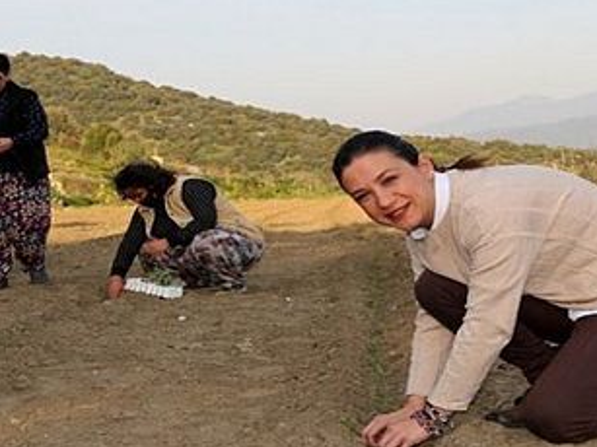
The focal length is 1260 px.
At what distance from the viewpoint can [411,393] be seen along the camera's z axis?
3.60 meters

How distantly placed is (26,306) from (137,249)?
64cm

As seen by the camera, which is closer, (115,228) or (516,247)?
(516,247)

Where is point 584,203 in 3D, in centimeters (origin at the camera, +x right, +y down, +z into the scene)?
(77, -6, 337)

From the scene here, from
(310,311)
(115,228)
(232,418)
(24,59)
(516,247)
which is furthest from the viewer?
(24,59)

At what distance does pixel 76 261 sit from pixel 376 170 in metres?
6.42

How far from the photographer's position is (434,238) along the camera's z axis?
134 inches

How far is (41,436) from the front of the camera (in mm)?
3990

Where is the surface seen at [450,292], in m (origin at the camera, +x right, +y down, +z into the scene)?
(0.43, 0.20, 3.59)

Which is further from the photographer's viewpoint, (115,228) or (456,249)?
(115,228)

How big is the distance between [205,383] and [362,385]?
589 mm

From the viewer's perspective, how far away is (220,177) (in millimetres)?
25374

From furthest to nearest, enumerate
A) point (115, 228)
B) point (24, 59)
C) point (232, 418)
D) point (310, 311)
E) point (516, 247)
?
point (24, 59)
point (115, 228)
point (310, 311)
point (232, 418)
point (516, 247)

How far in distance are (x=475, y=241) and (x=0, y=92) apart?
4414mm

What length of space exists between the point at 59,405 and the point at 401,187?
1.77 metres

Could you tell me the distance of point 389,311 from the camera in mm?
6502

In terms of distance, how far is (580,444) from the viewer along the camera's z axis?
3.55m

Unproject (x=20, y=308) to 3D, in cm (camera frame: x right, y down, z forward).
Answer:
(-141, 44, 668)

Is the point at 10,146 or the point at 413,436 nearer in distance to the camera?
the point at 413,436

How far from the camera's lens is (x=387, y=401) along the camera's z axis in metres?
4.36

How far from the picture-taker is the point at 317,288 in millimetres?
7581

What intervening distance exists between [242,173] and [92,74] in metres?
21.0

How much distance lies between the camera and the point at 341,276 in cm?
811
